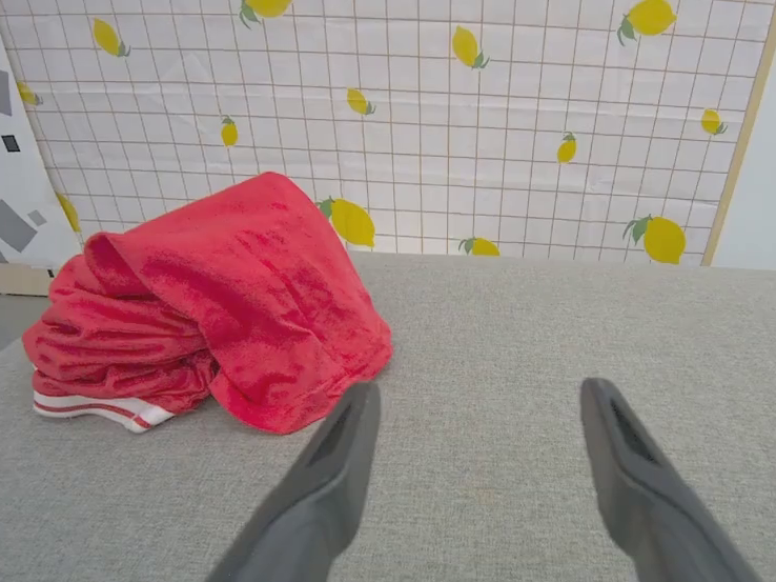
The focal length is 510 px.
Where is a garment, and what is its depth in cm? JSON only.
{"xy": [209, 301], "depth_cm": 23.9}
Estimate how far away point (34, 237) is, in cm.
100.3
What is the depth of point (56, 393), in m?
0.255
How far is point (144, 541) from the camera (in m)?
0.210
